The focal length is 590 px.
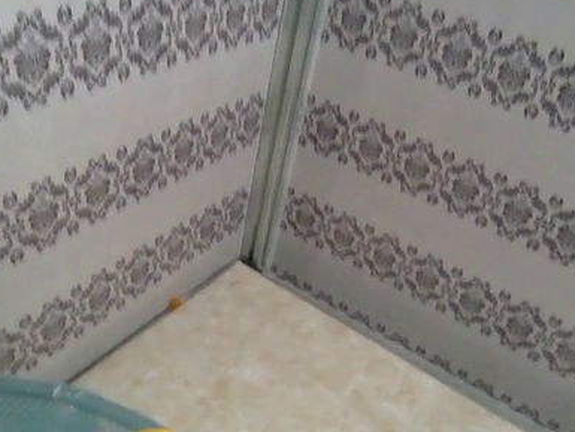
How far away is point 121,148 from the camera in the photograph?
53.8 cm

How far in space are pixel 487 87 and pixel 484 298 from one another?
248mm

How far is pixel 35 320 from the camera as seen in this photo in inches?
20.97

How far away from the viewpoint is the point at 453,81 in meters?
0.622

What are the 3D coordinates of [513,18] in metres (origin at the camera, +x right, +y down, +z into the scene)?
(0.212, -0.185, 0.569)

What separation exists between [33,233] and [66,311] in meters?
0.112

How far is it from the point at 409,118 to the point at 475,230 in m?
0.147

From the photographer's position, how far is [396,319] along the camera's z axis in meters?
0.783

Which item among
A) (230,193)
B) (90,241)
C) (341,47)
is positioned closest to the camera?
(90,241)

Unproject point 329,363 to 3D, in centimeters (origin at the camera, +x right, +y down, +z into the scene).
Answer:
(4.9, 17.3, 68.4)

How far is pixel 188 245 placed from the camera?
0.718 metres

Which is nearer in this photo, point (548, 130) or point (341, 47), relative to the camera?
point (548, 130)

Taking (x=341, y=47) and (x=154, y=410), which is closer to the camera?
(x=154, y=410)

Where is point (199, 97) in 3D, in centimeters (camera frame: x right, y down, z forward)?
(-9.1, -12.0, 60.5)

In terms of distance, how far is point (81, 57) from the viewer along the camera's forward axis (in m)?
0.453

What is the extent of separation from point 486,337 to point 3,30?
609 millimetres

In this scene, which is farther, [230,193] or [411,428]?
[230,193]

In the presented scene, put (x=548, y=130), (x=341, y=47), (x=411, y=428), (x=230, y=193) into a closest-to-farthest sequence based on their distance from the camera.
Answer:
(x=548, y=130)
(x=411, y=428)
(x=341, y=47)
(x=230, y=193)

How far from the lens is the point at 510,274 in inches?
26.48

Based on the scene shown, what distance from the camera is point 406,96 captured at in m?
0.656

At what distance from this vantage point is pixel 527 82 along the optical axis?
0.584 metres

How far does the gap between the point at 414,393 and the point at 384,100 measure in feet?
1.096

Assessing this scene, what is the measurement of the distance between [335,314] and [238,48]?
370 millimetres
